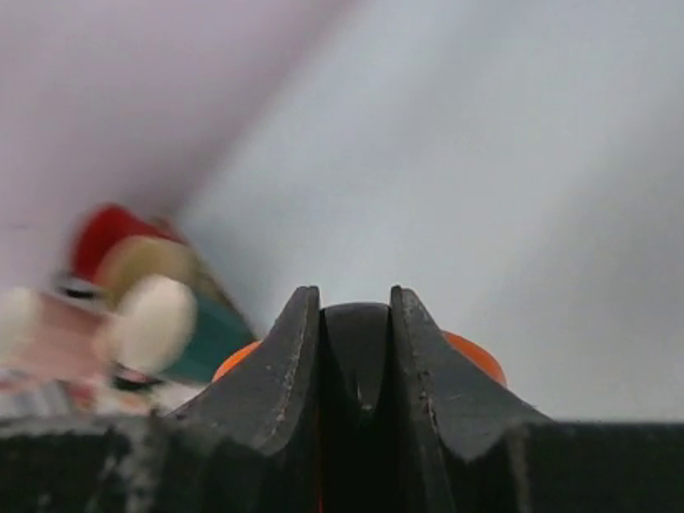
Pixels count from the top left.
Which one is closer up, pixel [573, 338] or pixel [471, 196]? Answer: pixel [573, 338]
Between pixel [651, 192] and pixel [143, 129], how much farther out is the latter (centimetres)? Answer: 29.0 cm
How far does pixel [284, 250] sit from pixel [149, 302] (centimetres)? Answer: 14.8 cm
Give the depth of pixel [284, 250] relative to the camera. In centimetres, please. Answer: 67.1 cm
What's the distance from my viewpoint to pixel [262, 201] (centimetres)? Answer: 71.8 cm
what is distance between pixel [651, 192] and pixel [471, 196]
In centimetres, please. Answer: 15.1 cm
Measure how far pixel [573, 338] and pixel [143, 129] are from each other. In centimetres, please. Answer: 55.1 cm
